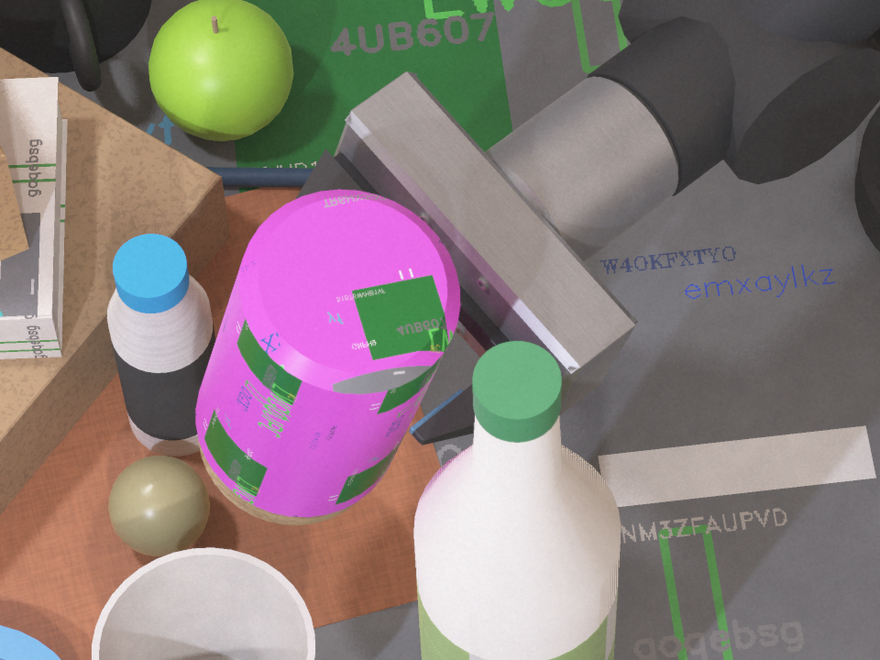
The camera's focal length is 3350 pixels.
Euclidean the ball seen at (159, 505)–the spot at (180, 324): 0.08 metres
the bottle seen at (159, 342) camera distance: 1.37 metres
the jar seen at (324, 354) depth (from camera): 1.19 metres
